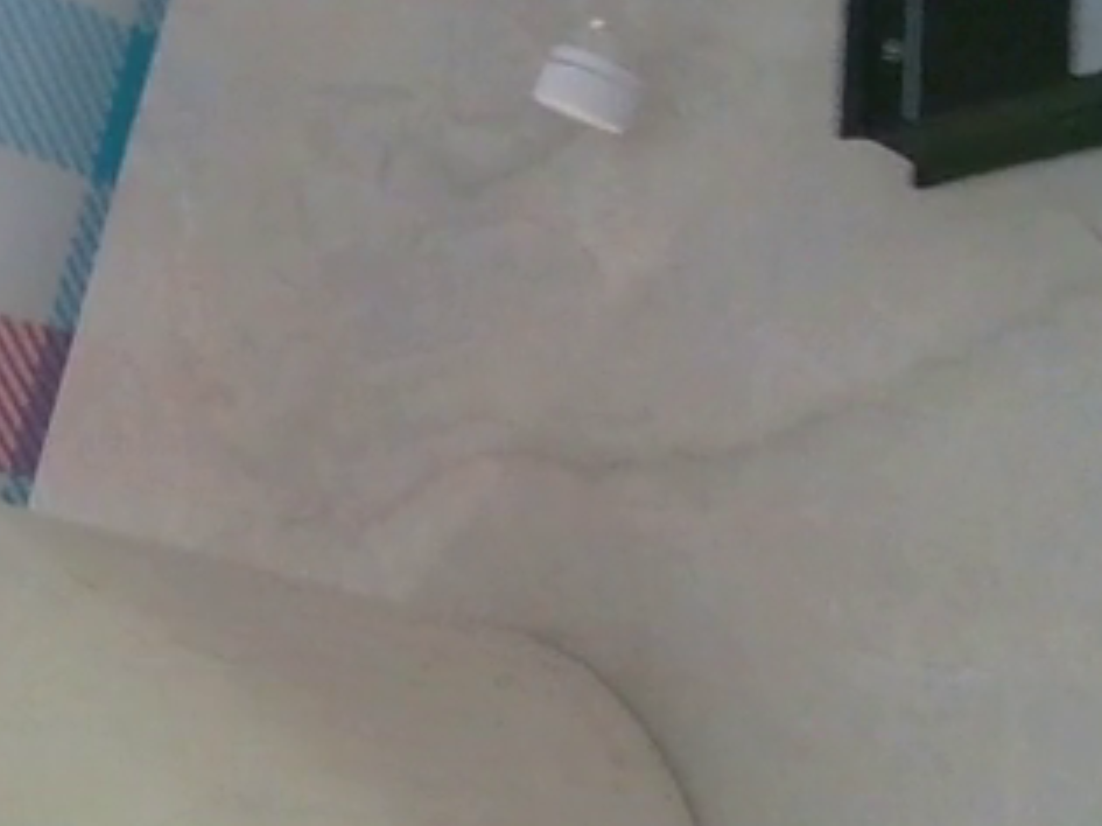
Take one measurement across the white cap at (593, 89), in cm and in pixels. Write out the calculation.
Physical span ~ 3.4 cm
Edges: (542, 69), (636, 107)
Span in the image = sqrt((636 - 542)**2 + (107 - 69)**2) = 101 px
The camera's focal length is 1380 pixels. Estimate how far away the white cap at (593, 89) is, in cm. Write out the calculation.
Distance from the camera = focal length * physical span / span in the image = 1380 * 3.4 / 101 = 46.5 cm
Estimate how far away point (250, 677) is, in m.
0.285
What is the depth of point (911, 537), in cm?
36.2
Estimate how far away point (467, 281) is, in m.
0.508
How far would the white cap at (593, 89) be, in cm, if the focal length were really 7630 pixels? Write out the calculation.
Distance from the camera = focal length * physical span / span in the image = 7630 * 3.4 / 101 = 256.9 cm
